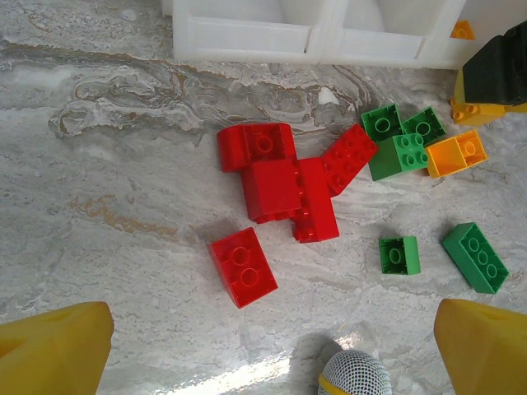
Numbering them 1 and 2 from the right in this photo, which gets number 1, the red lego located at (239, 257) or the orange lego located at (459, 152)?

the orange lego

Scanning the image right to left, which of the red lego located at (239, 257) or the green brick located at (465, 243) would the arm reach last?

the red lego

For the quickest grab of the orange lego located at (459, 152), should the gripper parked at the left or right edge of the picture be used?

right

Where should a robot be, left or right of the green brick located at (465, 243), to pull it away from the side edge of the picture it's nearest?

left

